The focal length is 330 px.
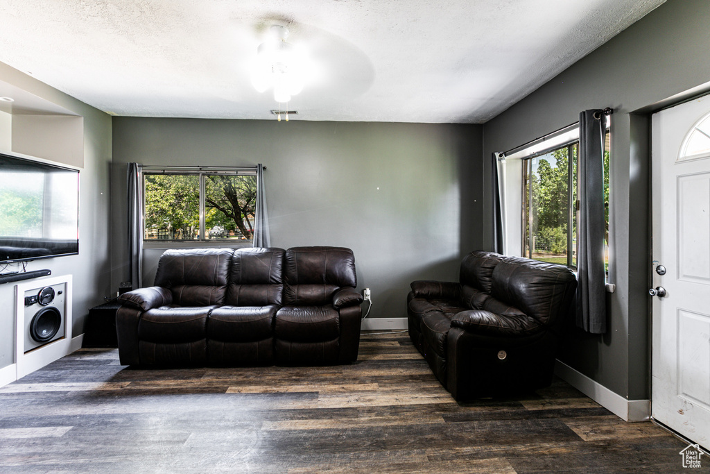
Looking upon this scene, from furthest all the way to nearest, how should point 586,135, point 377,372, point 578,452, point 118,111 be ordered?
point 118,111 > point 377,372 > point 586,135 > point 578,452

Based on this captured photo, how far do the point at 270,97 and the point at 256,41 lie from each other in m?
1.06

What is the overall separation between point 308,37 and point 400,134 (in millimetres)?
2132

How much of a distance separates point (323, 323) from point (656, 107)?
2894 mm

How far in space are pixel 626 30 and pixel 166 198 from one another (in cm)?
465

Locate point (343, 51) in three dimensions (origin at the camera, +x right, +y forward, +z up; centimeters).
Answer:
(-9, 246, 140)

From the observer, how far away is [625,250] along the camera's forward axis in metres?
2.19

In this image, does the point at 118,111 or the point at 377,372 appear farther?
the point at 118,111

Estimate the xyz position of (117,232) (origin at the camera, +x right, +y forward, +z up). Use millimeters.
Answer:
(-2926, 4023, 51)

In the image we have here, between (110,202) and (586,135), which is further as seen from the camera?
(110,202)

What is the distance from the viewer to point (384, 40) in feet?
7.66

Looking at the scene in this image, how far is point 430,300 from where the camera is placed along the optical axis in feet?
11.9

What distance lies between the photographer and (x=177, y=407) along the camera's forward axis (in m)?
2.33

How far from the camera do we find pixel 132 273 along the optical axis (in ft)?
12.7

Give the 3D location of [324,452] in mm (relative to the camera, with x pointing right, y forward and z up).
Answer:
(-176, 1858, -1223)

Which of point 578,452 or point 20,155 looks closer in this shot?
point 578,452

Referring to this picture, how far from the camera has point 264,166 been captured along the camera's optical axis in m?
4.10

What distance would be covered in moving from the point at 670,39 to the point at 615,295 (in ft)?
5.26

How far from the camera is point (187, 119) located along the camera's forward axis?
159 inches

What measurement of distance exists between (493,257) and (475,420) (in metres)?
1.64

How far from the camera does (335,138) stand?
4.17 m

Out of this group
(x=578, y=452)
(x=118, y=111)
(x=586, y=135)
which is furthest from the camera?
(x=118, y=111)

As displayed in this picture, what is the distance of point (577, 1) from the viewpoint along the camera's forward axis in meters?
1.90
